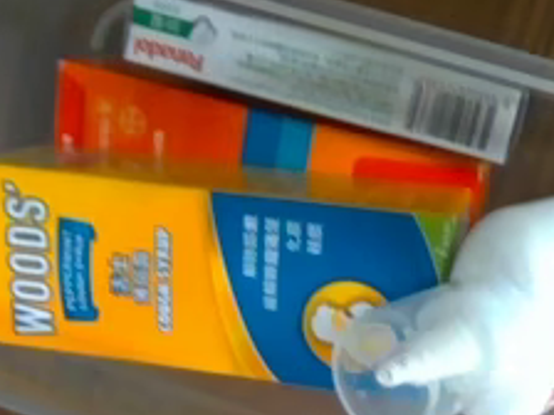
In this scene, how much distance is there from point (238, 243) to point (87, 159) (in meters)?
0.062

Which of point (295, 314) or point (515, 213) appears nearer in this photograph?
point (515, 213)

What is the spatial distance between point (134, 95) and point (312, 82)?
0.064 m

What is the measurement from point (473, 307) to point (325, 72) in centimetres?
8.8

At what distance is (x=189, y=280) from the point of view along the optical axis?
240 mm

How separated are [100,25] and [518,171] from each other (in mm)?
164

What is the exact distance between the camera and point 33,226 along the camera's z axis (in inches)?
9.99

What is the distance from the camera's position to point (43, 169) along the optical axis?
0.822 ft

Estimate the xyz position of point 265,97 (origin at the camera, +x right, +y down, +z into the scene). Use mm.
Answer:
(-2, -33, 252)

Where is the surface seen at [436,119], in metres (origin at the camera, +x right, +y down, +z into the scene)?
(0.047, -0.026, 0.234)

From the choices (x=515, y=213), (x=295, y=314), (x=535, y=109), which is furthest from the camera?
(x=535, y=109)

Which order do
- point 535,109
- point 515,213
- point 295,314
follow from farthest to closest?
point 535,109
point 295,314
point 515,213

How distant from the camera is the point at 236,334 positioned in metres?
0.239

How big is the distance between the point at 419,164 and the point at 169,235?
0.256 ft

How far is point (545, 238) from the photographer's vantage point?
200mm

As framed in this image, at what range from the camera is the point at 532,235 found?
7.84 inches

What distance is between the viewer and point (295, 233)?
0.227 meters

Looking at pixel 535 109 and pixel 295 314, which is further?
pixel 535 109

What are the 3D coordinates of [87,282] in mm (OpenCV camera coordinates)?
(-53, 23, 251)

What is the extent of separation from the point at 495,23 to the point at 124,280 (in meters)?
0.150

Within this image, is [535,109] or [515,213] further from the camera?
[535,109]

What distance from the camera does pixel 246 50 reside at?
25.1 cm

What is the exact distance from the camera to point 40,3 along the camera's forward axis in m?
0.310
